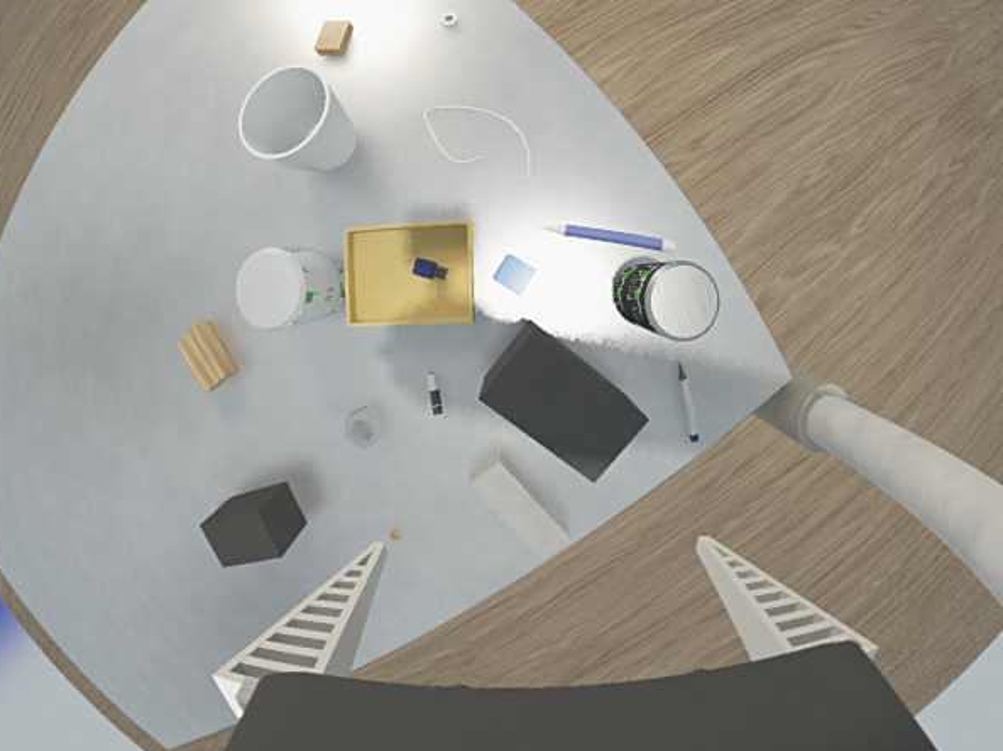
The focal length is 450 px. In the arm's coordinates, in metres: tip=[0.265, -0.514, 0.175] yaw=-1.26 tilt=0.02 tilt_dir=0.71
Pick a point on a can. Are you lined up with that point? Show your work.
Can: at (668, 298)
Spot straight below the gripper: (522, 366)
Error right in the image ≈ 0.114 m
Error up in the image ≈ 0.061 m
Image right, in the arm's axes = (cos(yaw), sin(yaw)) = (cos(-1.26), sin(-1.26)) = (0.306, -0.952)
Image up, in the arm's axes = (-sin(yaw), cos(yaw)) = (0.952, 0.306)
Move = error right × image right + error up × image up = 0.114 × (0.306, -0.952) + 0.061 × (0.952, 0.306) = (0.093, -0.090) m
New position = tip + move = (0.265, -0.514) + (0.093, -0.090) = (0.358, -0.604) m
Distance to move = √(0.093² + (-0.090)²) = 0.129 m
Lined up (within 0.02 m)? 0.129 ≥ 0.02, so no
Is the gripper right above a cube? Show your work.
Cube: at (515, 274)
Spot straight below the gripper: (522, 366)
Error right in the image ≈ -0.006 m
Error up in the image ≈ 0.077 m
Image right, in the arm's axes = (cos(yaw), sin(yaw)) = (cos(-1.26), sin(-1.26)) = (0.306, -0.952)
Image up, in the arm's axes = (-sin(yaw), cos(yaw)) = (0.952, 0.306)
Move = error right × image right + error up × image up = -0.006 × (0.306, -0.952) + 0.077 × (0.952, 0.306) = (0.071, 0.029) m
New position = tip + move = (0.265, -0.514) + (0.071, 0.029) = (0.336, -0.485) m
Distance to move = √(0.071² + 0.029²) = 0.077 m
Lined up (within 0.02 m)? 0.077 ≥ 0.02, so no
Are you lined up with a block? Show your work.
Block: at (520, 504)
Spot straight below the gripper: (522, 366)
Error right in the image ≈ 0.000 m
Error up in the image ≈ -0.162 m
Image right, in the arm's axes = (cos(yaw), sin(yaw)) = (cos(-1.26), sin(-1.26)) = (0.306, -0.952)
Image up, in the arm's axes = (-sin(yaw), cos(yaw)) = (0.952, 0.306)
Move = error right × image right + error up × image up = 0.000 × (0.306, -0.952) + (-0.162) × (0.952, 0.306) = (-0.154, -0.050) m
New position = tip + move = (0.265, -0.514) + (-0.154, -0.050) = (0.111, -0.564) m
Distance to move = √((-0.154)² + (-0.050)²) = 0.162 m
Lined up (within 0.02 m)? 0.162 ≥ 0.02, so no
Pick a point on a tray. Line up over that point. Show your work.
Tray: at (393, 278)
Spot straight below the gripper: (522, 366)
Error right in the image ≈ -0.132 m
Error up in the image ≈ 0.077 m
Image right, in the arm's axes = (cos(yaw), sin(yaw)) = (cos(-1.26), sin(-1.26)) = (0.306, -0.952)
Image up, in the arm's axes = (-sin(yaw), cos(yaw)) = (0.952, 0.306)
Move = error right × image right + error up × image up = -0.132 × (0.306, -0.952) + 0.077 × (0.952, 0.306) = (0.033, 0.149) m
New position = tip + move = (0.265, -0.514) + (0.033, 0.149) = (0.298, -0.365) m
Distance to move = √(0.033² + 0.149²) = 0.153 m
Already lined up (within 0.02 m)? 0.153 ≥ 0.02, so no
